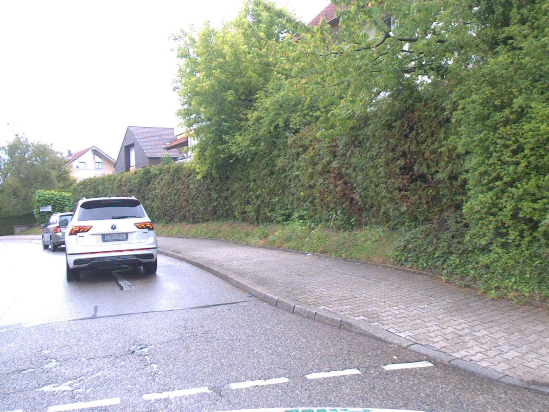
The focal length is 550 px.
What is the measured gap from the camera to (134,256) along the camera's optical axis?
429 inches

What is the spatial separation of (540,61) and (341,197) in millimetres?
6344

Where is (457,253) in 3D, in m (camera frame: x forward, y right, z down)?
(8.20, 2.74, 0.68)

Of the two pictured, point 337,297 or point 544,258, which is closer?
point 544,258

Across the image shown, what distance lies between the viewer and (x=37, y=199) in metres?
46.1

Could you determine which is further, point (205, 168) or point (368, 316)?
point (205, 168)

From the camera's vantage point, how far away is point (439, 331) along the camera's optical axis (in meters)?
6.05

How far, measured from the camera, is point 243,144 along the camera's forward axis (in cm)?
1675

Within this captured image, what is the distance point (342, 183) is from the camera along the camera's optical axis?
12.5 meters

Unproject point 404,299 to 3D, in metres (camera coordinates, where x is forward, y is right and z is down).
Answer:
(7.40, 1.75, 1.19)

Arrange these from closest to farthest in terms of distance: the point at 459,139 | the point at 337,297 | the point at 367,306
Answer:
the point at 367,306, the point at 337,297, the point at 459,139

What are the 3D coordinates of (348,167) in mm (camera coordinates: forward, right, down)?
(12354, 1658, -821)

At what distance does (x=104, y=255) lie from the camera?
35.2ft

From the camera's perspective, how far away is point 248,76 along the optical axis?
1869 centimetres

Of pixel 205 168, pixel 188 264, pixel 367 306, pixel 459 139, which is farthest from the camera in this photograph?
pixel 205 168

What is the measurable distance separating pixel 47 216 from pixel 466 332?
4443 centimetres

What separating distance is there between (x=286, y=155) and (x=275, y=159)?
2.15 ft

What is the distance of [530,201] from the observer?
6.93 metres

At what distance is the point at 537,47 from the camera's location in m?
6.74

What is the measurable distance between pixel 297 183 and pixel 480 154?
330 inches

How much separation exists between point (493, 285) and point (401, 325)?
1.94 meters

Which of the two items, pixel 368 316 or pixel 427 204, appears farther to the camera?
pixel 427 204

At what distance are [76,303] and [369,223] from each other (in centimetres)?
629
